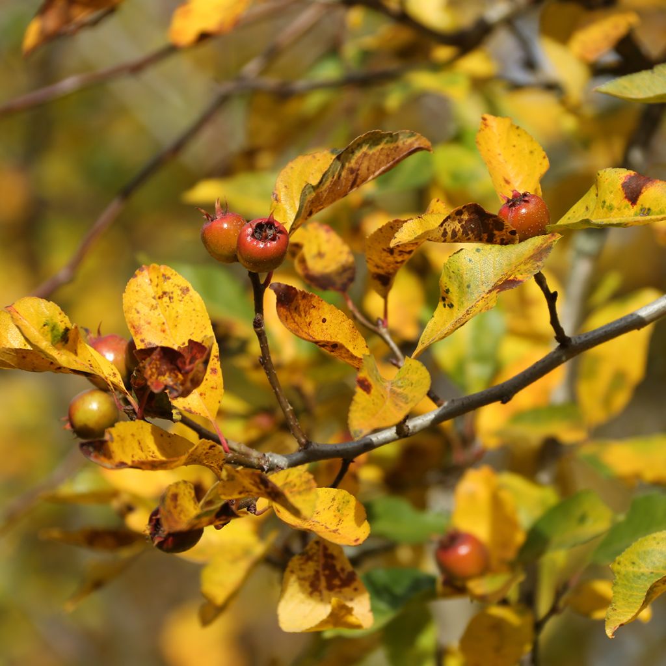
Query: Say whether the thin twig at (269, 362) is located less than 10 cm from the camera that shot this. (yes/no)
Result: No
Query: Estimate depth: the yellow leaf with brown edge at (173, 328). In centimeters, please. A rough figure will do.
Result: 30 cm, roughly.
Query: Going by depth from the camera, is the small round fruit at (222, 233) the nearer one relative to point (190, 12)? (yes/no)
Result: Yes
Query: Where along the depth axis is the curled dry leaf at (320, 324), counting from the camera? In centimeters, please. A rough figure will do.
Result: Estimated at 29 cm.
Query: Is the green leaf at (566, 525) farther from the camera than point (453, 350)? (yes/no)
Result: No
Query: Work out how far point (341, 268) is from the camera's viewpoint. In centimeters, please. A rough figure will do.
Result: Around 35 cm.
